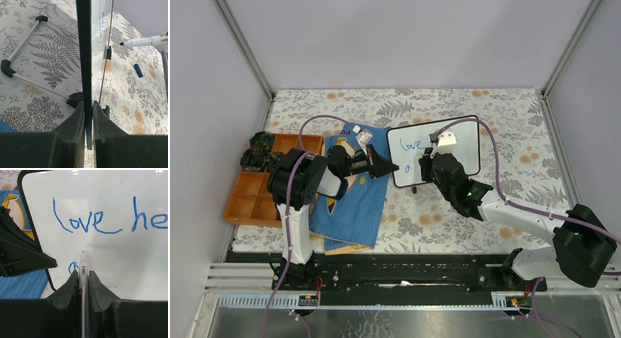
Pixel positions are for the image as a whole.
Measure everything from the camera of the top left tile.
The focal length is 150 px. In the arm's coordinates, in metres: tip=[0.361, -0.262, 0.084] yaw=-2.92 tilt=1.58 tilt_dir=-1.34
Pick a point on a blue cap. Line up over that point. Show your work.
Blue cap: pixel (138, 70)
Where the gripper would land: (57, 131)
Error right in the image ≈ 0.210 m
Error up in the image ≈ 0.235 m
Image right, in the arm's axes = (cos(yaw), sin(yaw)) = (cos(-2.92), sin(-2.92)) = (-0.976, -0.220)
Image up, in the arm's axes = (-sin(yaw), cos(yaw)) = (0.220, -0.976)
Move = error right · image right + error up · image up = 0.210 · (-0.976, -0.220) + 0.235 · (0.220, -0.976) = (-0.153, -0.276) m
New position = tip + move = (0.361, -0.262) + (-0.153, -0.276) = (0.208, -0.538) m
Length of the move = √((-0.153)² + (-0.276)²) = 0.316 m
Lined up to begin with (within 0.02 m)? 0.316 ≥ 0.02, so no
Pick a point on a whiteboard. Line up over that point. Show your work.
Whiteboard: pixel (83, 52)
Where the gripper would land: (57, 131)
Error right in the image ≈ -0.044 m (as if seen from straight overhead; perspective puts the point's pixel right of the landing spot)
Error up in the image ≈ -0.020 m (as if seen from straight overhead; perspective puts the point's pixel above the landing spot)
Image right, in the arm's axes = (cos(yaw), sin(yaw)) = (cos(-2.92), sin(-2.92)) = (-0.976, -0.220)
Image up, in the arm's axes = (-sin(yaw), cos(yaw)) = (0.220, -0.976)
Move = error right · image right + error up · image up = -0.044 · (-0.976, -0.220) + (-0.020) · (0.220, -0.976) = (0.039, 0.029) m
New position = tip + move = (0.361, -0.262) + (0.039, 0.029) = (0.400, -0.233) m
Length of the move = √(0.039² + 0.029²) = 0.049 m
Lined up to begin with (within 0.02 m)? 0.049 ≥ 0.02, so no
